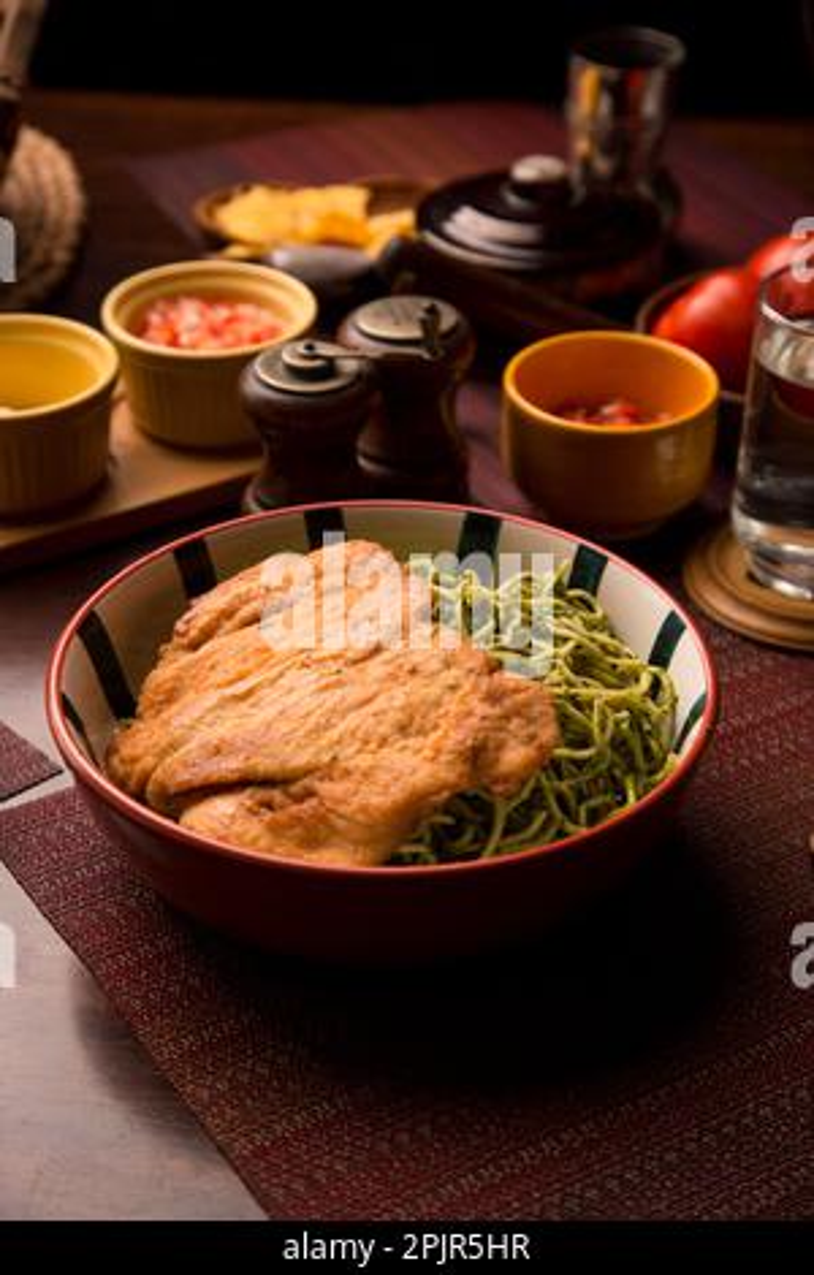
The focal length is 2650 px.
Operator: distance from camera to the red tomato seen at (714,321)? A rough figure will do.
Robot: 43 in.
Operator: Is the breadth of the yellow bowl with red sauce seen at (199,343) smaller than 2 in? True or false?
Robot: False.
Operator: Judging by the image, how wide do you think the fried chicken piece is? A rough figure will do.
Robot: 4 in.
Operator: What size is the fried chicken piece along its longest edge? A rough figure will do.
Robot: 5 in.
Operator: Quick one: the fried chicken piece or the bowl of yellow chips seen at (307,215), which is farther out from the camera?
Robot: The bowl of yellow chips.
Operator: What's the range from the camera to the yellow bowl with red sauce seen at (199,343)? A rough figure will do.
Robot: 43 in.
